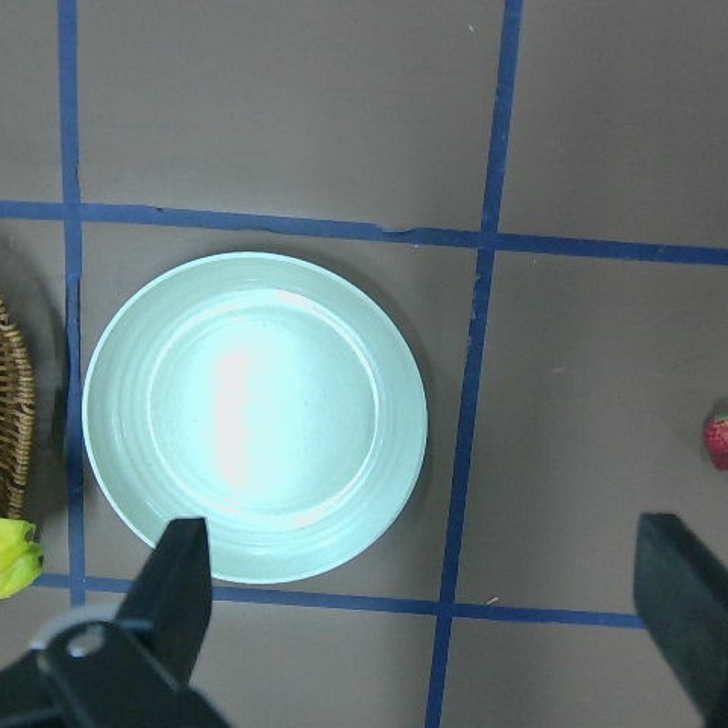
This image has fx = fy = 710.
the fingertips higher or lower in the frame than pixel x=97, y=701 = Higher
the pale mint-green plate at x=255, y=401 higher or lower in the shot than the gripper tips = Higher
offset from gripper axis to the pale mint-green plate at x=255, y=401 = Left: 0.09m; down: 0.04m
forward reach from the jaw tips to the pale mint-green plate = 0.26m
